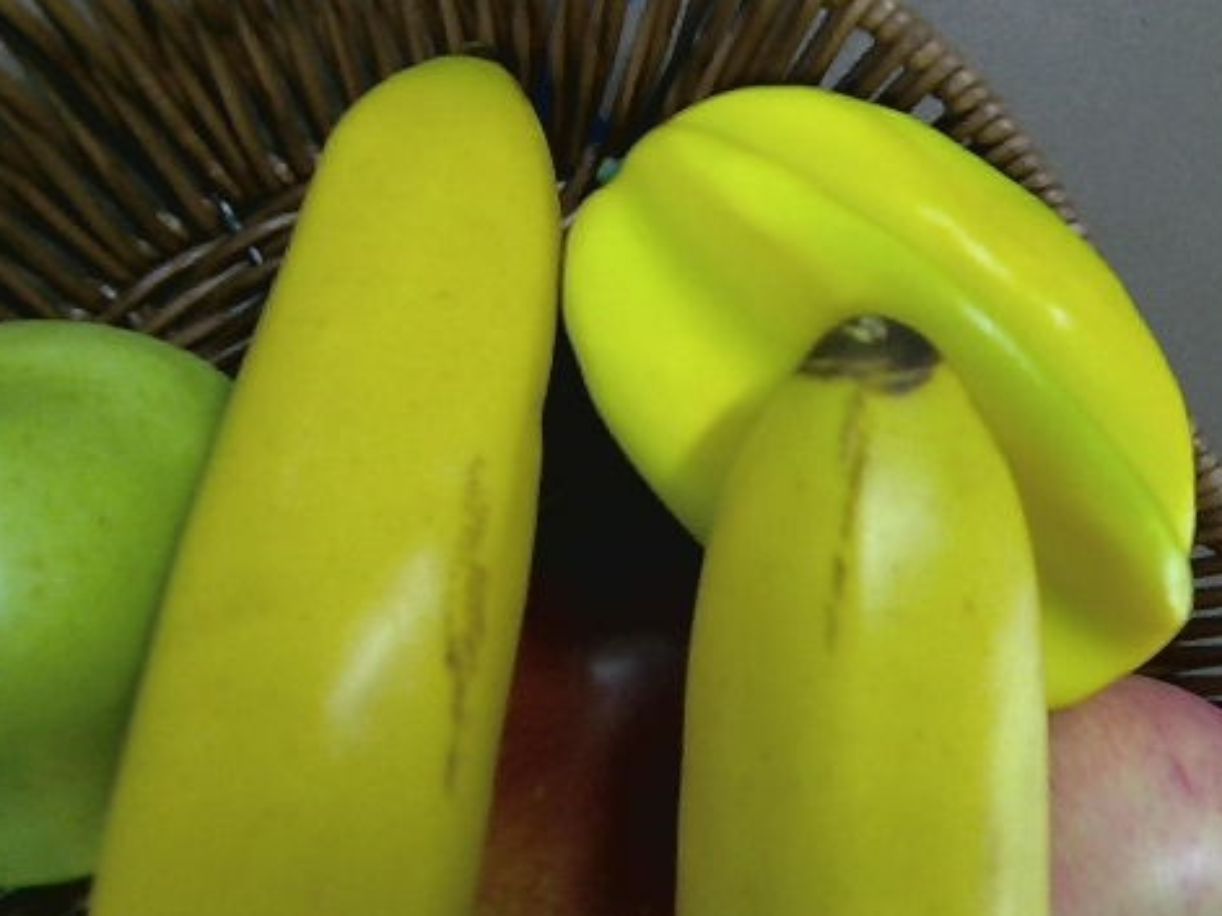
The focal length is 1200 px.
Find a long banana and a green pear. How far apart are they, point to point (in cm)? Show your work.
Long banana: pixel (302, 792), depth ≈ 12.1 cm
Green pear: pixel (66, 429), depth ≈ 13.8 cm
Offset across the image ≈ 5.0 cm
Depth offset = 13.8 - 12.1 = 1.7 cm
Total distance = √(offset across the image² + depth offset²) = √(5.0² + 1.7²) = 5.3 cm
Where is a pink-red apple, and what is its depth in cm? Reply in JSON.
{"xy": [1207, 878], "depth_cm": 15.8}
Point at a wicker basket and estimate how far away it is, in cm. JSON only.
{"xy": [151, 35], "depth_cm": 17.9}
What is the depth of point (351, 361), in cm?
13.9
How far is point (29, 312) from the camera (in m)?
0.190
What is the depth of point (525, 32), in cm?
19.2
